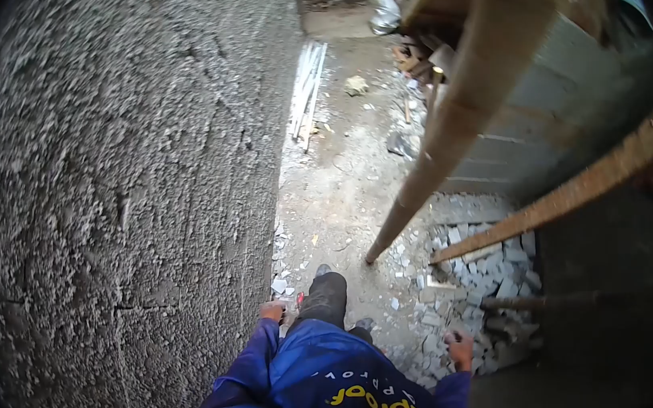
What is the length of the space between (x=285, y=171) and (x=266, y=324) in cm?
114.6

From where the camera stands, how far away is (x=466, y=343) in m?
0.48

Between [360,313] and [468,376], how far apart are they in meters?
0.98

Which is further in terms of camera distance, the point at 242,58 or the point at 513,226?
the point at 242,58

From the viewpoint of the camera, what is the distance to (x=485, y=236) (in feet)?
2.43

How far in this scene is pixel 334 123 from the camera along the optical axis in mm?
1725

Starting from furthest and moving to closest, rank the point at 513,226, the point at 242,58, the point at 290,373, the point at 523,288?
the point at 523,288 → the point at 242,58 → the point at 513,226 → the point at 290,373

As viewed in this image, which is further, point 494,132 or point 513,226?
point 494,132

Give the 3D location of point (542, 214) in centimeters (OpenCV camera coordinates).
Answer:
(54.6, 2.3, 44.7)

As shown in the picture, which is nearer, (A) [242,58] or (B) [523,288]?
(A) [242,58]

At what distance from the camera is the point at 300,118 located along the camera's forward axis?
167.3 centimetres

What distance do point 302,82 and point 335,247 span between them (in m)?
1.32

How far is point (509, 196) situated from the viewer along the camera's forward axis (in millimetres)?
1447

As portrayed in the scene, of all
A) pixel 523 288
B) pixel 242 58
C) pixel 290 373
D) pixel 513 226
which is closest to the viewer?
pixel 290 373

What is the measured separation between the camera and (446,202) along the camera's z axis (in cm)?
145.7

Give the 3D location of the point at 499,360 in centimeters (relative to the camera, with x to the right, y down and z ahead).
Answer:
(125.6, 112.6, 117.9)

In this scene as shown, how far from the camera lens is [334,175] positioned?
5.189ft

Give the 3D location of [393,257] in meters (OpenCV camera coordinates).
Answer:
(0.396, 0.313, 1.394)

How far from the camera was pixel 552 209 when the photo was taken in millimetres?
405

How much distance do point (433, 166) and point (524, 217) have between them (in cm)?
49.2

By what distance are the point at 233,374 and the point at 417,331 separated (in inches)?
51.15

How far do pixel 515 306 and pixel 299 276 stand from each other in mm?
1275

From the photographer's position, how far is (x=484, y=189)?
1.37 meters
